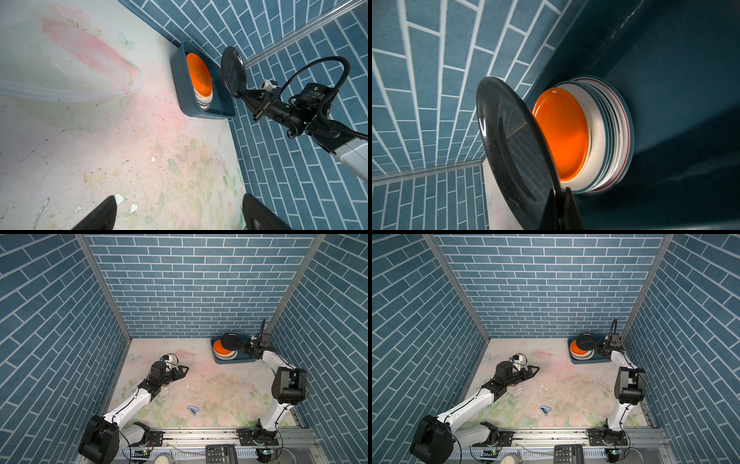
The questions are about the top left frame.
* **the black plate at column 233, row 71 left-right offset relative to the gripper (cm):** 18 to the right
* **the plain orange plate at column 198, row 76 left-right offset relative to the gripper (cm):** 7 to the right
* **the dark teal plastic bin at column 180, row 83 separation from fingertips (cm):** 36
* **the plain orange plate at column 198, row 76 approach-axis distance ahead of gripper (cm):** 41
